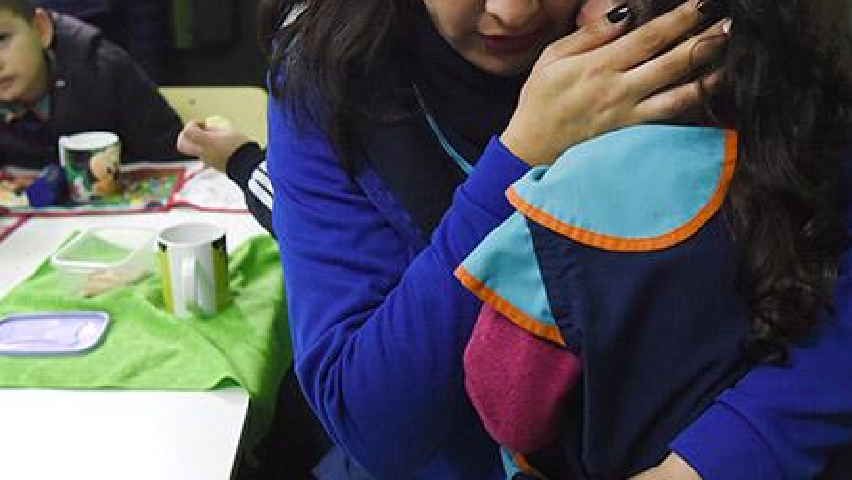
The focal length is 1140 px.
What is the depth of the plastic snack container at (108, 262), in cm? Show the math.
Edges: (49, 263), (154, 249)
Real size ≈ 15.0 cm
Size in the image = √((154 - 49)² + (263 - 249)²) = 106 px
Depth = focal length · real size / size in the image = 1140 · 15.0 / 106 = 161.3 cm
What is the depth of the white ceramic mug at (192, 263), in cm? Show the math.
Edges: (192, 221), (192, 317)
Real size ≈ 12.5 cm
Size in the image = 317 - 221 = 96 px
Depth = focal length · real size / size in the image = 1140 · 12.5 / 96 = 148.4 cm
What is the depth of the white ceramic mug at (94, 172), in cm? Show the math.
Edges: (90, 131), (90, 201)
Real size ≈ 12.7 cm
Size in the image = 201 - 131 = 70 px
Depth = focal length · real size / size in the image = 1140 · 12.7 / 70 = 206.8 cm
